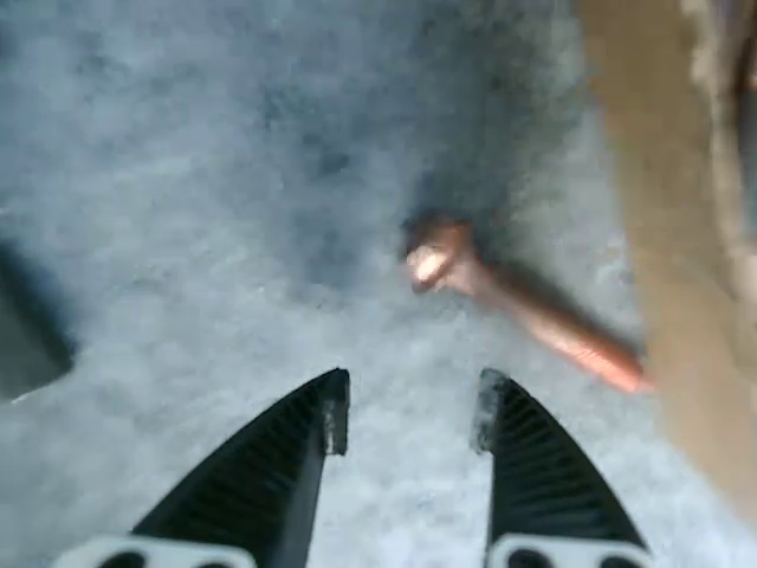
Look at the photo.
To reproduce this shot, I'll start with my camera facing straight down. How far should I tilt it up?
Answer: 19°
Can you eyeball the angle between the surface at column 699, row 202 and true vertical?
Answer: 4°
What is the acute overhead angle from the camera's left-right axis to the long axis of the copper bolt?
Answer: 29°
